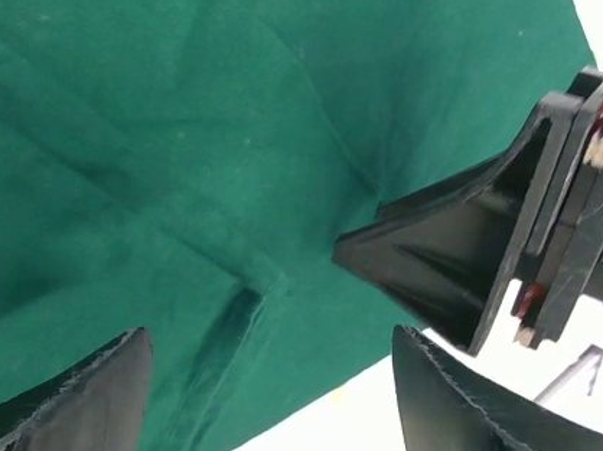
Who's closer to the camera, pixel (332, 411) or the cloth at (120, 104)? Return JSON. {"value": "cloth at (120, 104)"}
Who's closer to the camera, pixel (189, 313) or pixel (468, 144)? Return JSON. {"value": "pixel (189, 313)"}
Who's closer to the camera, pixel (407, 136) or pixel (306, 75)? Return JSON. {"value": "pixel (306, 75)"}
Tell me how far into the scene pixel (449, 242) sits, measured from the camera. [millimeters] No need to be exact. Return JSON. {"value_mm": 221}
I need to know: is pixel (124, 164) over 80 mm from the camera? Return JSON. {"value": true}
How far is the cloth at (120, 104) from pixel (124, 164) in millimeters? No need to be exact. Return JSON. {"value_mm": 21}
